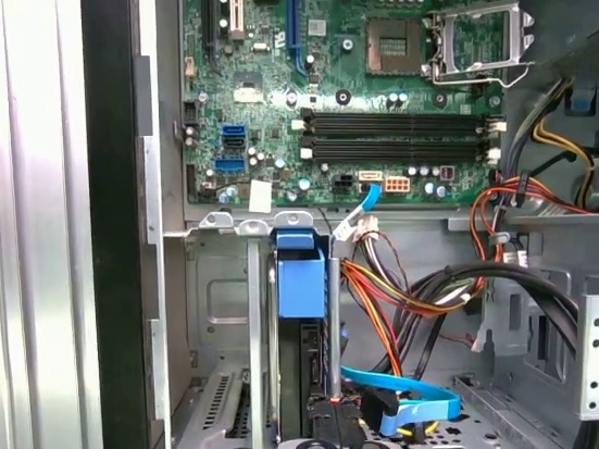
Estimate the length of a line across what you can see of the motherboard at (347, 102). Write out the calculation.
Physical span ≈ 24.5 cm
Endpoints: (184, 102), (501, 102)
Span in pixels = 501 − 184 = 317 px
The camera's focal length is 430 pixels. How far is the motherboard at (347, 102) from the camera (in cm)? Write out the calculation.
Distance = focal length × physical span / span in pixels = 430 × 24.5 / 317 = 33.2 cm
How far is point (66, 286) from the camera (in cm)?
34.7
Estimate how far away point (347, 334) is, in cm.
35.7
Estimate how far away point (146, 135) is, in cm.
17.7
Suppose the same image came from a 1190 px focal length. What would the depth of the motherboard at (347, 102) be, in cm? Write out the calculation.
Distance = focal length × physical span / span in pixels = 1190 × 24.5 / 317 = 92.0 cm
